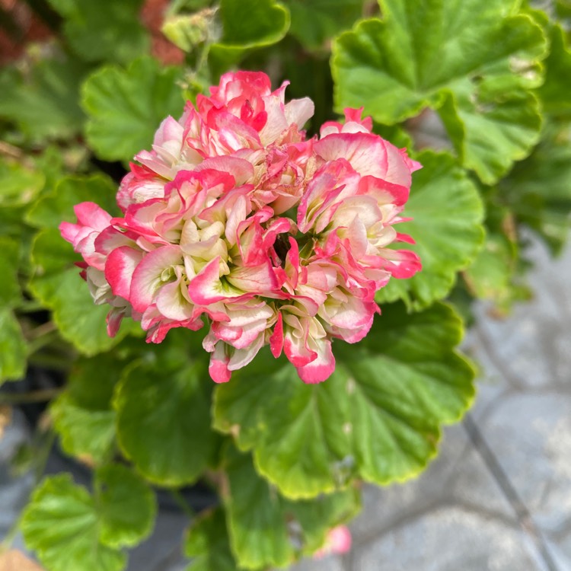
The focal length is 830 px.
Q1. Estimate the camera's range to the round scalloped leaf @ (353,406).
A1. About 29.2 centimetres.

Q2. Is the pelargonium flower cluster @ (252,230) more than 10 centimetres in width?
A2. No.

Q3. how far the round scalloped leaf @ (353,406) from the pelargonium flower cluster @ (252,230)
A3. It comes to 10.4 centimetres.

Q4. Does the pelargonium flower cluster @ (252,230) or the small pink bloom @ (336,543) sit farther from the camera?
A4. The small pink bloom, I'd say.

